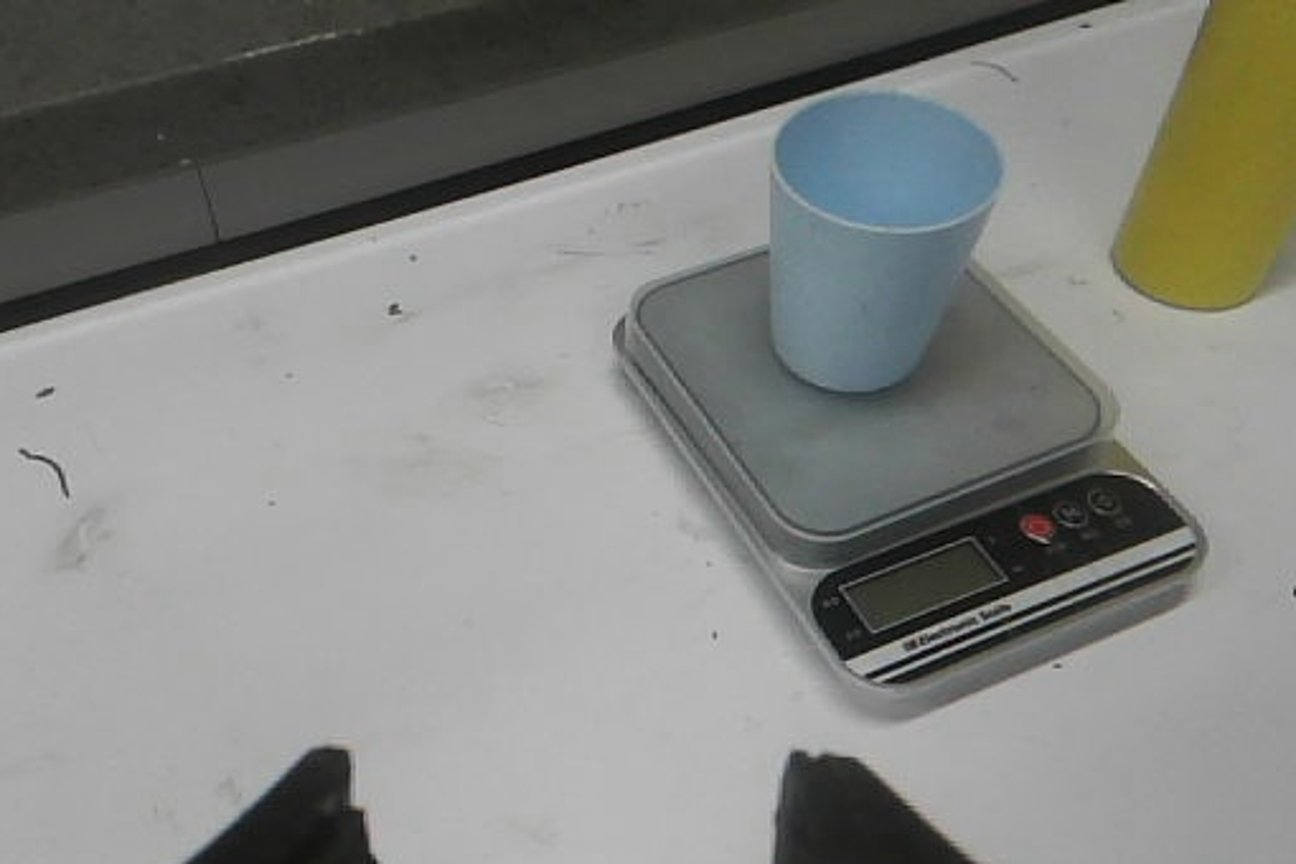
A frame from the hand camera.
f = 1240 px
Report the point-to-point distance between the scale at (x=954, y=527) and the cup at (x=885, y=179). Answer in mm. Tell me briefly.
As the crow flies, the scale at (x=954, y=527) to the cup at (x=885, y=179) is 125 mm.
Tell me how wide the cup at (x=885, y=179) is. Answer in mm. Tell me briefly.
A grasp on the cup at (x=885, y=179) requires a jaw opening of about 65 mm.
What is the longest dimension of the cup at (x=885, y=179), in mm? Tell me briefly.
The length of the cup at (x=885, y=179) is about 100 mm.
